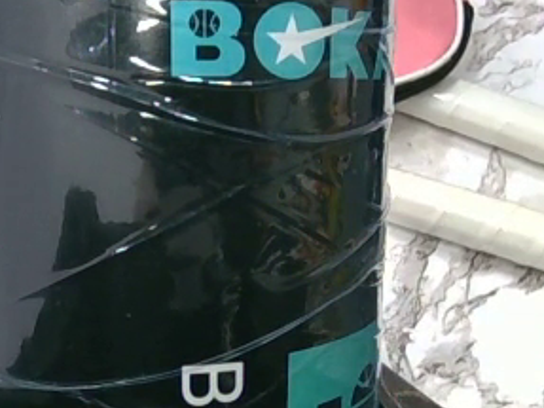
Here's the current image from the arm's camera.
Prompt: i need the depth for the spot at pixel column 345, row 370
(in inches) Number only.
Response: 3.7

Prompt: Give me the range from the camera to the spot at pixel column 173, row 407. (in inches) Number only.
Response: 3.3

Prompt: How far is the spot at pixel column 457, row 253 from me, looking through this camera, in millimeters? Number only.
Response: 362

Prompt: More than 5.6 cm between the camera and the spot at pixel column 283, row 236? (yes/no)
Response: yes

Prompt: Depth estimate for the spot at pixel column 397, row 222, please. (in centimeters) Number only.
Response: 36.7

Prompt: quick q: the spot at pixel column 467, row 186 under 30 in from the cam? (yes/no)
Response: yes

